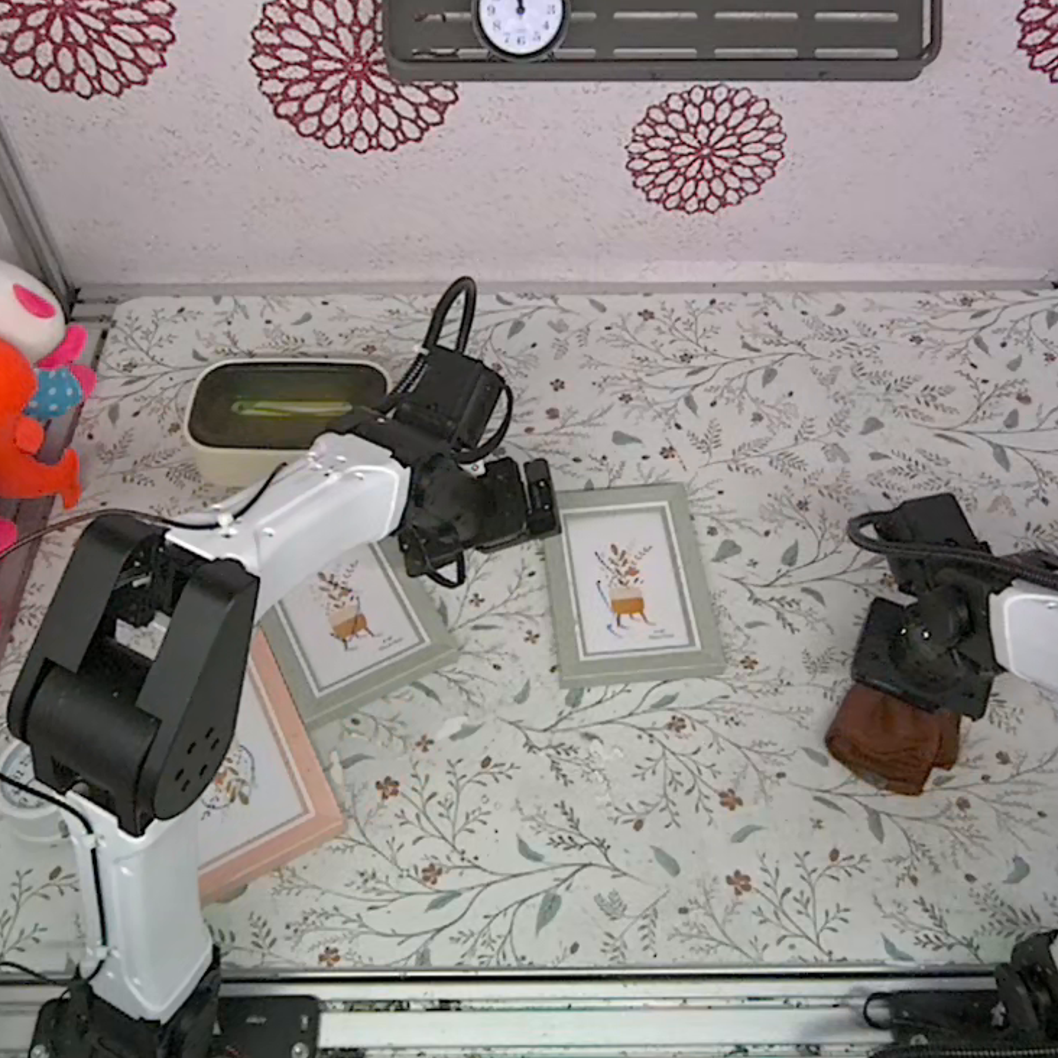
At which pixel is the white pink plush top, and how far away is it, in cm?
(2, 295), 96.1 cm
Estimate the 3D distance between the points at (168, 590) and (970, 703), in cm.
61.0
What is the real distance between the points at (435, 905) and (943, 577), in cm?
45.3
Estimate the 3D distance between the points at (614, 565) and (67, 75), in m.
0.720
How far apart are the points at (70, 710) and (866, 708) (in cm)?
65.3
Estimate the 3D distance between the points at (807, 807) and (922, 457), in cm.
39.4
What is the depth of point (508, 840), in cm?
85.4
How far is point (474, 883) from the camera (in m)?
0.834
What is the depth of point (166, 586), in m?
0.545
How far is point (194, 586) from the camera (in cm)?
50.9
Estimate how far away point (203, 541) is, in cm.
54.4
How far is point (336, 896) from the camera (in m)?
0.828
